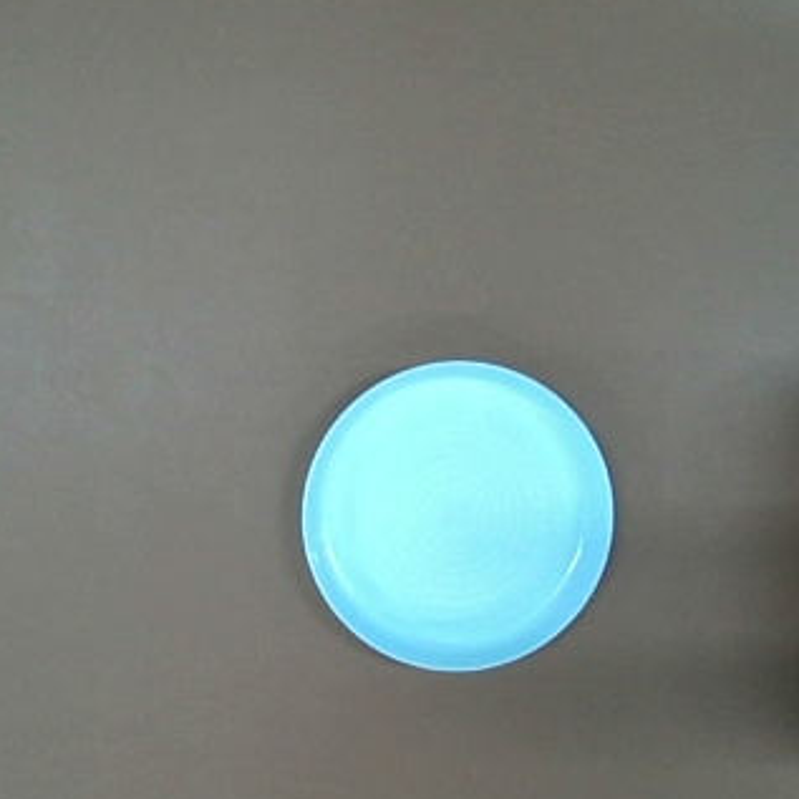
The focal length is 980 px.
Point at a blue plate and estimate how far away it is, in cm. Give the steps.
Position in the image: (459, 492)
Opposite edges: (303, 515), (613, 515)
Apparent size = 613 - 303 = 310 px
Real size ≈ 18.7 cm
Distance from the camera = focal length × real size / apparent size = 980 × 18.7 / 310 = 59.1 cm
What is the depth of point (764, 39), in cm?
58.0
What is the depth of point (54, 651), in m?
0.608
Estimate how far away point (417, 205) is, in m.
0.586
